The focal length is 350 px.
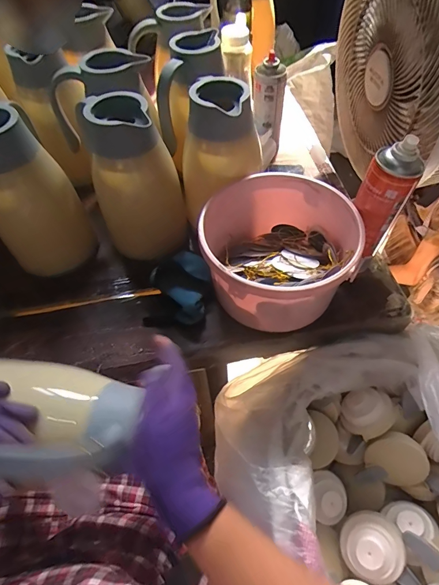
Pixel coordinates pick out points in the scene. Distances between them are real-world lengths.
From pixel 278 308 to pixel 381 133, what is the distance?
1.231 ft

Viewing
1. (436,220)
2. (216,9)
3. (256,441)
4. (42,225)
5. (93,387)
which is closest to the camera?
(93,387)

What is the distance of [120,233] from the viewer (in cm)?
62.5

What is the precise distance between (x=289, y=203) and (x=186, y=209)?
0.180 m

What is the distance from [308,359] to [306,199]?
0.811 feet

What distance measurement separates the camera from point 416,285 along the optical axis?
1108 millimetres

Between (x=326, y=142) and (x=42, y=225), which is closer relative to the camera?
(x=42, y=225)

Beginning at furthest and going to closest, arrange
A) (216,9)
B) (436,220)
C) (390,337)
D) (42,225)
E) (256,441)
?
1. (436,220)
2. (216,9)
3. (42,225)
4. (390,337)
5. (256,441)

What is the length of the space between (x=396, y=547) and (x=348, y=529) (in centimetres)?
6.4

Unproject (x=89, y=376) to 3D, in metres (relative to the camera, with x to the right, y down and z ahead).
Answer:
(-0.147, 0.096, 0.404)

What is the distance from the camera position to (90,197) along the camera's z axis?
0.779m

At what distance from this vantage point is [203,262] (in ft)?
1.980

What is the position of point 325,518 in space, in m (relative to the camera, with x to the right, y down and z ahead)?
(0.159, 0.340, 0.511)

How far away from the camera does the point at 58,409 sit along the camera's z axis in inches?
14.98

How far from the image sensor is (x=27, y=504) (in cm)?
50.7

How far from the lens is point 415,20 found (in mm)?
464

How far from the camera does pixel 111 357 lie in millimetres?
536

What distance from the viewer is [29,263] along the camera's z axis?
74.7 cm

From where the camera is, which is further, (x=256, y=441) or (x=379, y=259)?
(x=379, y=259)

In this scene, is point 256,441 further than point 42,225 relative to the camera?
No

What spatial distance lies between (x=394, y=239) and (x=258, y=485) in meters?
1.070

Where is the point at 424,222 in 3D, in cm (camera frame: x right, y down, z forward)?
(64.0, -21.7, 109.4)

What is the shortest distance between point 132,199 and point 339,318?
1.245ft
